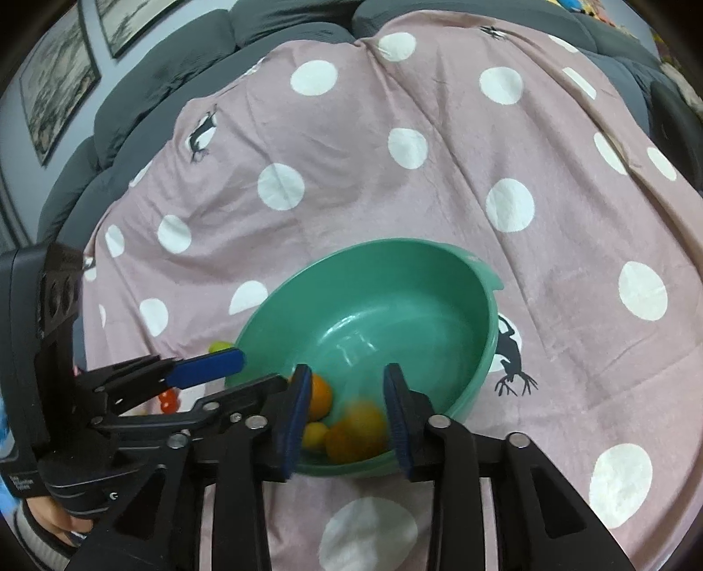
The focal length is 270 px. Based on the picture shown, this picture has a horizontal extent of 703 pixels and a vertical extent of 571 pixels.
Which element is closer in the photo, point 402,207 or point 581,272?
point 581,272

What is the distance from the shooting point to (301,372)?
0.112 metres

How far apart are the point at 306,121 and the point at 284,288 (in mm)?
243

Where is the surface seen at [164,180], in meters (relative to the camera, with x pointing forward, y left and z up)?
(0.349, 0.318, 0.207)

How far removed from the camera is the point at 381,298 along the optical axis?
0.279 m

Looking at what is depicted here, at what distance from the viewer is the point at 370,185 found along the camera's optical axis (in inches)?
14.53

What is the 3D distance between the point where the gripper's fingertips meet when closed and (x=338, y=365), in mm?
138

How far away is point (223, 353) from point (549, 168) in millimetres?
389

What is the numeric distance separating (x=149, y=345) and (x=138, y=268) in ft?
0.498

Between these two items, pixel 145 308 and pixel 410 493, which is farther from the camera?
pixel 145 308

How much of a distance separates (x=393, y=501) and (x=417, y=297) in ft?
0.603

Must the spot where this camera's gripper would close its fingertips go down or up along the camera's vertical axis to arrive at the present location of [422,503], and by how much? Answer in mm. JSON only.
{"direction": "down", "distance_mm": 97}

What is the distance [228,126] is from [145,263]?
0.968 ft

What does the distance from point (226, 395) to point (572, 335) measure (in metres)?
0.278

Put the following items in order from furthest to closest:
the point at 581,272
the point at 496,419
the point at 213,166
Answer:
1. the point at 213,166
2. the point at 581,272
3. the point at 496,419

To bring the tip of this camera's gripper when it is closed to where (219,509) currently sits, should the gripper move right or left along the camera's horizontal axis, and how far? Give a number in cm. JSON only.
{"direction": "left", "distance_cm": 3.1}

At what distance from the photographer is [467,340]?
8.21 inches

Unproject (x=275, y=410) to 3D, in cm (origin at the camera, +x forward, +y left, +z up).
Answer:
(8.8, 2.6, -3.9)

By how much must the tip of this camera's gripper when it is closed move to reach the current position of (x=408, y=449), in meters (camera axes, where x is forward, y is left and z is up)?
(-0.059, -0.016, -0.007)

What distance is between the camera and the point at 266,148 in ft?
1.071

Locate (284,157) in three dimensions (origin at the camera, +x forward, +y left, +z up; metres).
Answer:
(0.334, 0.093, 0.203)

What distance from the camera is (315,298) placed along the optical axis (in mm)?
277

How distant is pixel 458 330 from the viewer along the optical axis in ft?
0.725

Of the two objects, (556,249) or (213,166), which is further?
(213,166)

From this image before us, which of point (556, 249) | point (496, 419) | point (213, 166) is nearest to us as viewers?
point (496, 419)

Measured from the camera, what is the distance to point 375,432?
0.166m

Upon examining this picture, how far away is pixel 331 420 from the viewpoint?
21.3 centimetres
